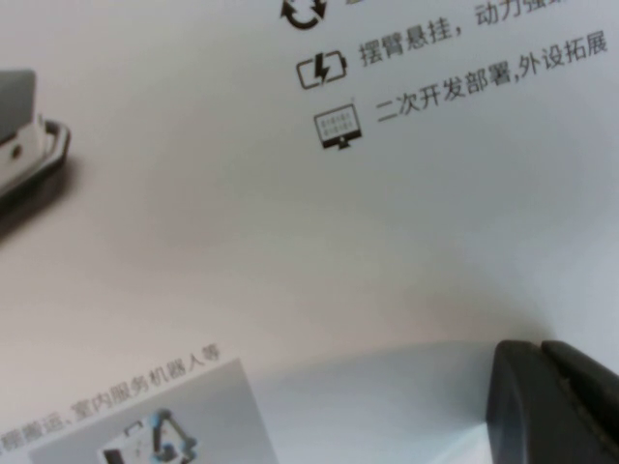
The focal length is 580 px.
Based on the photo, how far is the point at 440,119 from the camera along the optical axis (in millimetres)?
105

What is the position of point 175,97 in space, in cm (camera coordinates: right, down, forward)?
(-2.2, -2.4, 9.9)

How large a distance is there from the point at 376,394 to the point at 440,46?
6.4 centimetres

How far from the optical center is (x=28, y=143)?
97 millimetres

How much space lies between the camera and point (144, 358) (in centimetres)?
10.4

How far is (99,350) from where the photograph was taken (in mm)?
103

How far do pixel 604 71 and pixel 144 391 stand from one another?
101 millimetres

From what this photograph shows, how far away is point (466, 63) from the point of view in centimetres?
10.4

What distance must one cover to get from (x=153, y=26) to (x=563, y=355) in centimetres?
8.9

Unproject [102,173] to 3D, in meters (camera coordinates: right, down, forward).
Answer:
(-0.034, -0.011, 0.099)

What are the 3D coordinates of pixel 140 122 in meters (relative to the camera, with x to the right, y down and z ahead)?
(-0.028, -0.020, 0.099)

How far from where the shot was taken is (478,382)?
112mm

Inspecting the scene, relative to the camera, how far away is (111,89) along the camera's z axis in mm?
98

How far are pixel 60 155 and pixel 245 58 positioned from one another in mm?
35

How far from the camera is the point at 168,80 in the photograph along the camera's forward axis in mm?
98

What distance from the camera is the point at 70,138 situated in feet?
0.32
